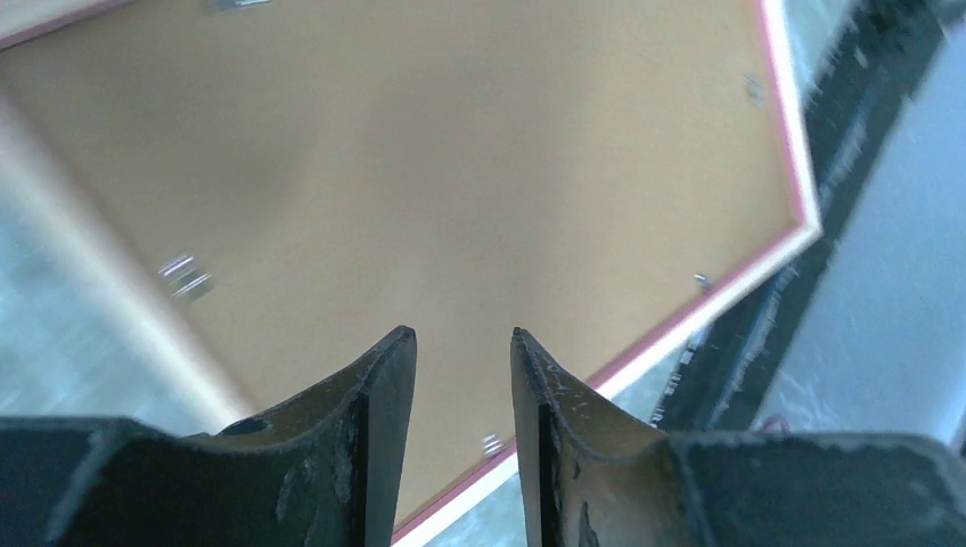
Estimate the distance from the camera to the brown backing board located at <464, 170>. A rough figure will do.
Answer: About 28 cm from the camera.
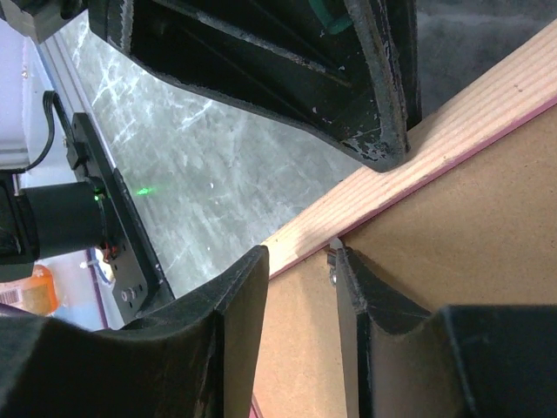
Estimate the distance from the camera to the brown backing board located at <544, 224>. A rough figure will do.
Answer: About 10 cm from the camera.
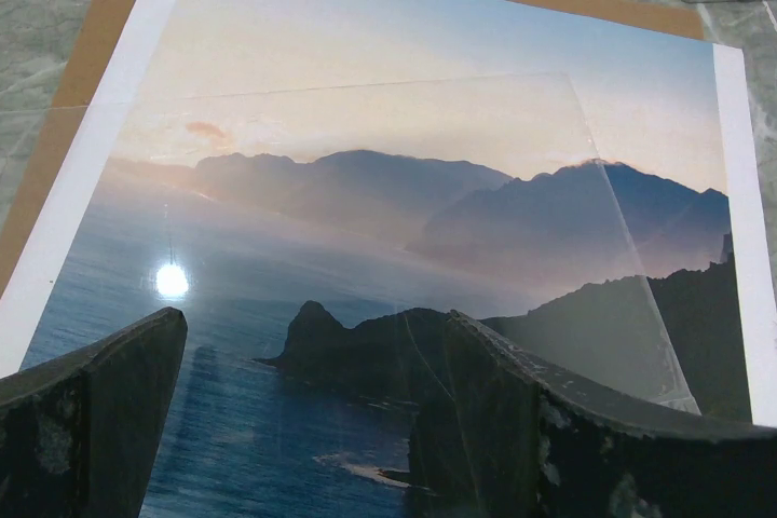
Estimate the distance from the camera to the brown backing board located at <48, 157>. A rough figure will do.
Answer: About 19 cm from the camera.
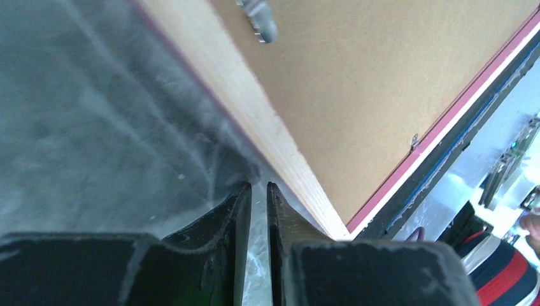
Estimate the distance from the camera to the brown backing board located at <364, 69>. A rough figure will do.
Answer: About 15 cm from the camera.
